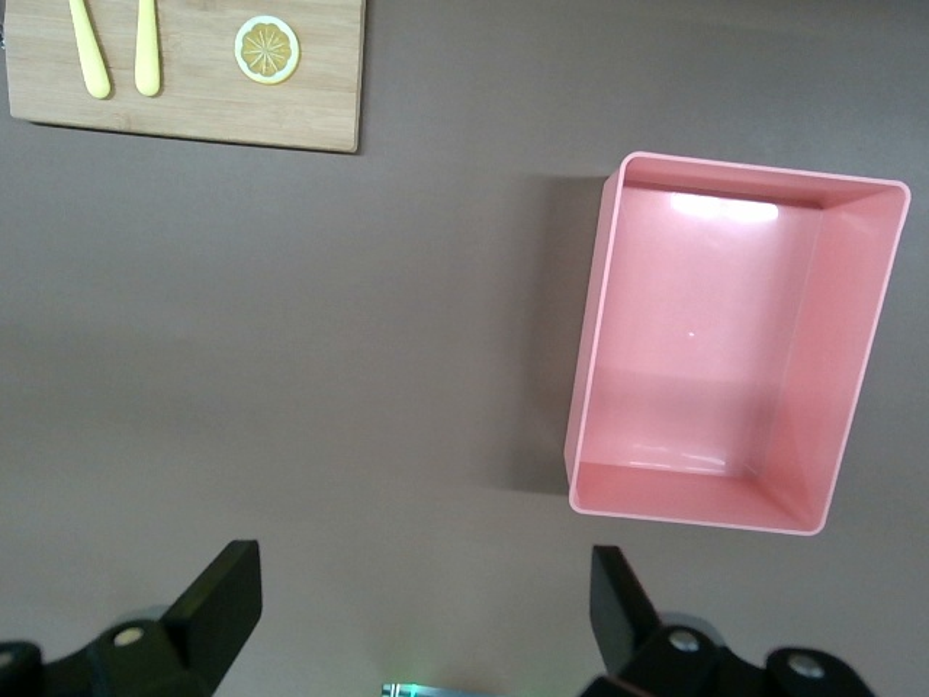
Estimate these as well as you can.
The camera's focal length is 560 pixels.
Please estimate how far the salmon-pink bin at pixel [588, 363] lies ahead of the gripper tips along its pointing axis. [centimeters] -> around 34.9 centimeters
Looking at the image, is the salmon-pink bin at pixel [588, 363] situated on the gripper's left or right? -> right
